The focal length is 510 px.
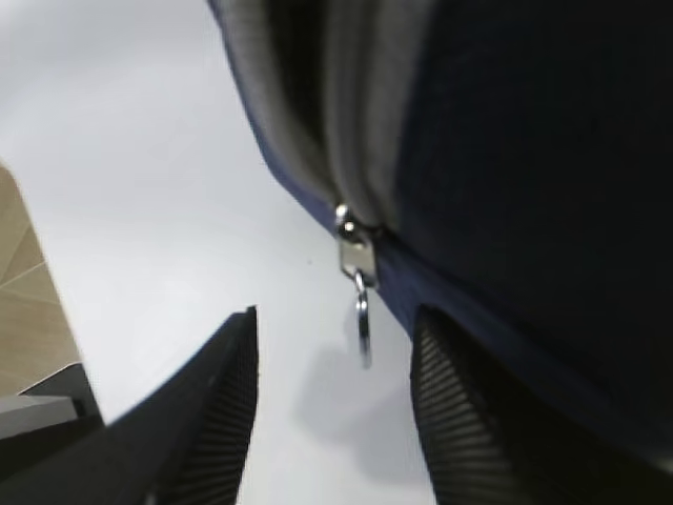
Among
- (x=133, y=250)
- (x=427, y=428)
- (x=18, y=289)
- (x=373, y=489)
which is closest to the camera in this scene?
(x=427, y=428)

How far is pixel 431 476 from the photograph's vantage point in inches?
4.30

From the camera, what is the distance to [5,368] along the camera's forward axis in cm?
97.8

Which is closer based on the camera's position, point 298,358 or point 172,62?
point 298,358

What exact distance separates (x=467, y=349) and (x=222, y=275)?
0.12 metres

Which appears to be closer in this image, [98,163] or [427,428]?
[427,428]

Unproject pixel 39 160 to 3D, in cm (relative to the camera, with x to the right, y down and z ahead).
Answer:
(-12.9, -3.1, 22.4)

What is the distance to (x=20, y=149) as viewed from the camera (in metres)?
0.23

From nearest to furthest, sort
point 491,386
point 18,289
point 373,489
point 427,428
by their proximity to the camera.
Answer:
1. point 491,386
2. point 427,428
3. point 373,489
4. point 18,289

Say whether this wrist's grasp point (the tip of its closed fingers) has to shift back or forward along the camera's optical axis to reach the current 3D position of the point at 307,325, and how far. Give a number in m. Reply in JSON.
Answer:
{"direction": "forward", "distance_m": 0.065}

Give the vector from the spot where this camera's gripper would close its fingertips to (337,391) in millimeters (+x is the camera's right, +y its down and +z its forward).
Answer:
(1, 28, 54)

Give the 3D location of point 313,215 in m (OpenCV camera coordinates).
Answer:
(-0.010, -0.007, 0.202)

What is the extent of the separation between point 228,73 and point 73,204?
8.8 cm

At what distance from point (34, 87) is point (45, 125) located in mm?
25

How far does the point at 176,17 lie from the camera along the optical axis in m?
0.26

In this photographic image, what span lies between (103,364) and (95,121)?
10.9 cm

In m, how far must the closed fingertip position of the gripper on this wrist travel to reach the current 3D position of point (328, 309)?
0.07

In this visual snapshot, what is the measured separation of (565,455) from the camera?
0.07 meters

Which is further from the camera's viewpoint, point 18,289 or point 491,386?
point 18,289

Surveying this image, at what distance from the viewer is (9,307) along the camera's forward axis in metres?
1.03

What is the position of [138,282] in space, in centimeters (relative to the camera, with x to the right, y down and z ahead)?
(-7.6, 1.9, 19.7)

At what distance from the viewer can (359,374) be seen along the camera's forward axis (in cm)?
17.7

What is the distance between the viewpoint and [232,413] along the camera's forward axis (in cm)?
9.5

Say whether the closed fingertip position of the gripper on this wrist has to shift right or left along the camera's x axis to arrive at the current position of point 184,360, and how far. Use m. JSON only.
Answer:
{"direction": "left", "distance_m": 0.053}

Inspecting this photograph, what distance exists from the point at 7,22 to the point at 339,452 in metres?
0.26

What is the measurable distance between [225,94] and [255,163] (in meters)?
0.04

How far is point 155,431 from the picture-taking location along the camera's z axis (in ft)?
0.23
